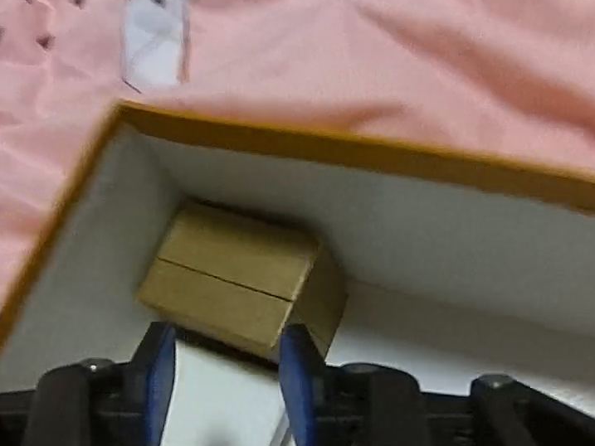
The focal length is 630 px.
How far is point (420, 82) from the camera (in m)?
0.281
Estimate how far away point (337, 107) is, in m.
0.280
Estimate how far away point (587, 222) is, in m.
0.138
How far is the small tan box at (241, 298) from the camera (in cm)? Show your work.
Actual size ≈ 4.6 cm
Endpoints: (224, 343), (271, 223)
Apparent size = √((271 − 224)² + (343 − 223)²) = 129 px
Depth = focal length × actual size / apparent size = 630 × 4.6 / 129 = 22.5 cm
